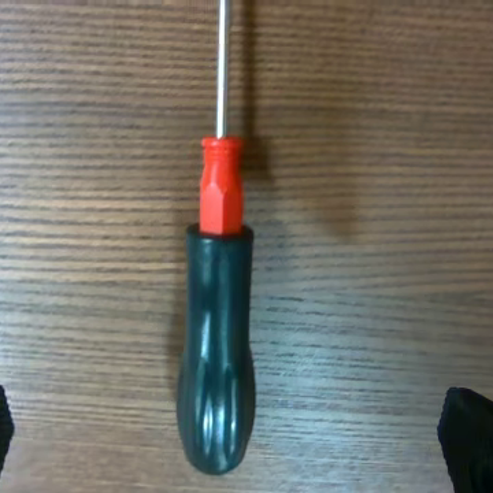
In which direction and by how much should the end effector translate sideways to align with the red-and-black-handled screwdriver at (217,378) (inches)? Answer in JSON. Count right as positive. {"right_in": -0.1}
What's the along-axis gap between the gripper tips and the red-and-black-handled screwdriver (inches)? Answer in JSON. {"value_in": 0.9}
